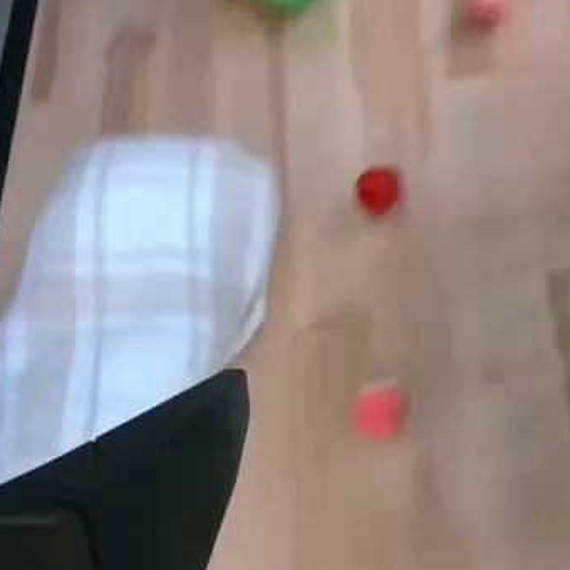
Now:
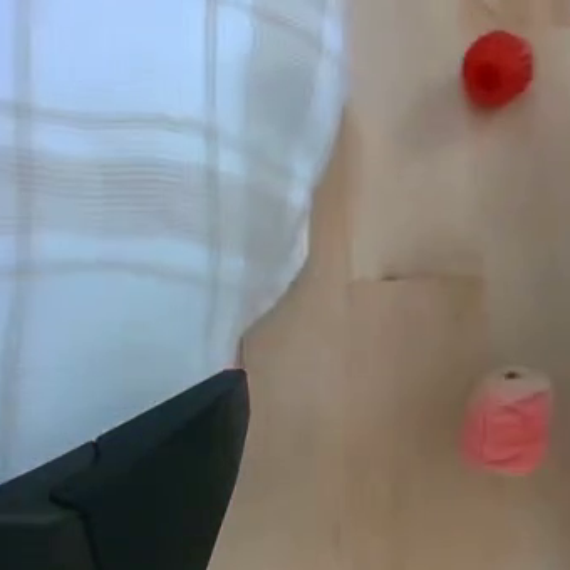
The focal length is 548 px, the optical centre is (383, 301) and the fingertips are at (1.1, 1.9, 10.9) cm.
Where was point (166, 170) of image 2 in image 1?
[169, 276]
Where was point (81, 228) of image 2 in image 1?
[132, 309]
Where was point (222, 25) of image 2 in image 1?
[201, 195]
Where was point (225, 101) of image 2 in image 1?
[199, 236]
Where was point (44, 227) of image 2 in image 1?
[109, 313]
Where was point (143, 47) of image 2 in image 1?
[160, 213]
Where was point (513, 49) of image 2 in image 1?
[384, 177]
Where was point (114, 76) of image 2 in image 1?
[147, 229]
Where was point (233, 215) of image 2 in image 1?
[204, 297]
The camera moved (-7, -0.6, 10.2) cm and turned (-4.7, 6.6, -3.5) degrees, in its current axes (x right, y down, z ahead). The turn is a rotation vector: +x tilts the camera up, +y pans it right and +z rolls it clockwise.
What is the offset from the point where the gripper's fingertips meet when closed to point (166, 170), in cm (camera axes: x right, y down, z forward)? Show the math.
Match in image 1: (169, 276)
Lens distortion: small
Corrected for the turn = (169, 276) rotated by (4.7, -6.6, 3.5) degrees = (94, 212)
Shift in x = 94 - 166 = -72 px
Pixels from centre = 94 - 383 = -289 px
Depth = (focal length * move right - pixels from centre * move ahead) / shift = (548 * (-7) - (-289) * 10.2) / (-72) = (-3836 - (-2947.8)) / (-72) = -888.2 / (-72) = 12.3 cm
Right of the camera = (x - centre x) * depth / focal length = (166 - 383) * 12.3 / 548 = -4.9 cm
Down from the camera = (y - centre y) * depth / focal length = (170 - 301) * 12.3 / 548 = -2.9 cm
Offset = (right, down, depth) - fingertips = (-4.9, -2.9, 12.3) - (1.1, 1.9, 10.9) = (-6.0, -4.8, 1.4) cm
Between the fingers? no
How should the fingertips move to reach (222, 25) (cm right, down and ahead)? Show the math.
Match in image 1: (201, 195)
Lens distortion: small
Corrected for the turn = (201, 195) rotated by (4.7, -6.6, 3.5) degrees = (132, 128)
Shift in y = 128 - 25 = 103 px
Pixels from centre = 128 - 301 = -173 px
Depth = (focal length * move down - pixels from centre * move ahead) / shift = (548 * (-0.6) - (-173) * 10.2) / 103 = (-328.8 - (-1764.6)) / 103 = 1435.8 / 103 = 13.9 cm
Right of the camera = (x - centre x) * depth / focal length = (222 - 383) * 13.9 / 548 = -4.1 cm
Down from the camera = (y - centre y) * depth / focal length = (25 - 301) * 13.9 / 548 = -7.0 cm
Offset = (right, down, depth) - fingertips = (-4.1, -7.0, 13.9) - (1.1, 1.9, 10.9) = (-5.2, -8.9, 3.0) cm
Between the fingers? no
